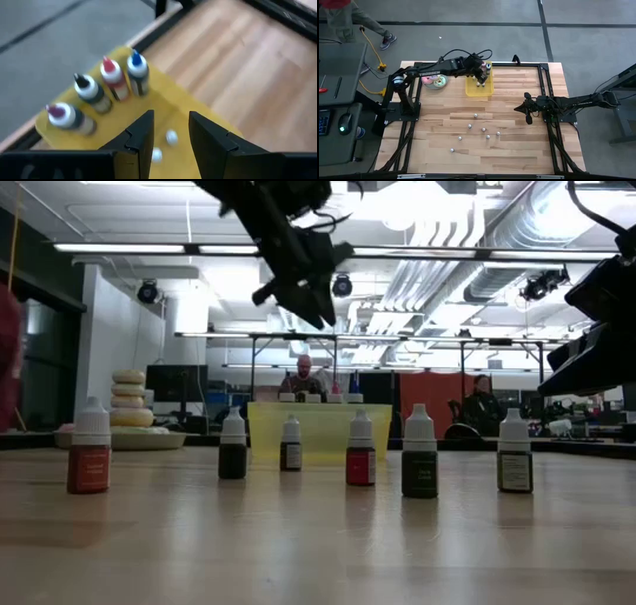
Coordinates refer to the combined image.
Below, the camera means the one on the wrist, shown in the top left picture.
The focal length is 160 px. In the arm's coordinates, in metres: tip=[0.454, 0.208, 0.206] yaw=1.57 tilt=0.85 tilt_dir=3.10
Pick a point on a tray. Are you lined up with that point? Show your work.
Tray: pixel (183, 104)
Spot straight below the gripper: (161, 150)
Offset right in the image ≈ 0.044 m
Offset up in the image ≈ 0.089 m
Image right, in the arm's axes = (cos(yaw), sin(yaw)) = (cos(1.57), sin(1.57)) = (0.001, 1.000)
Image up, in the arm's axes = (-sin(yaw), cos(yaw)) = (-1.000, 0.001)
Move = offset right × image right + offset up × image up = 0.044 × (0.001, 1.000) + 0.089 × (-1.000, 0.001) = (-0.089, 0.044) m
Target = tip + move = (0.454, 0.208) + (-0.089, 0.044) = (0.365, 0.252) m
Distance to move = √((-0.089)² + 0.044²) = 0.099 m
Lined up (within 0.02 m)? 0.099 ≥ 0.02, so no
